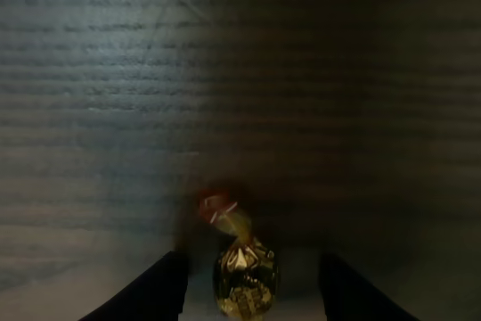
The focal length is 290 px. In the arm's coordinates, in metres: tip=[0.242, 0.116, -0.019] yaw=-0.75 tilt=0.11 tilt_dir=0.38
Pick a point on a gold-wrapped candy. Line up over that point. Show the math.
Gold-wrapped candy: at (246, 273)
Spot straight below the gripper: (257, 252)
Offset right in the picture ≈ -0.004 m
Offset up in the picture ≈ 0.006 m (as if seen from straight overhead; perspective puts the point's pixel below the landing spot)
Picture right, in the arm's axes = (cos(yaw), sin(yaw)) = (cos(-0.75), sin(-0.75)) = (0.732, -0.682)
Picture up, in the arm's axes = (-sin(yaw), cos(yaw)) = (0.682, 0.732)
Move = offset right × picture right + offset up × picture up = -0.004 × (0.732, -0.682) + 0.006 × (0.682, 0.732) = (0.001, 0.007) m
New position = tip + move = (0.242, 0.116) + (0.001, 0.007) = (0.243, 0.123) m
Distance to move = √(0.001² + 0.007²) = 0.007 m
Lined up already (within 0.02 m)? 0.007 < 0.02, so yes
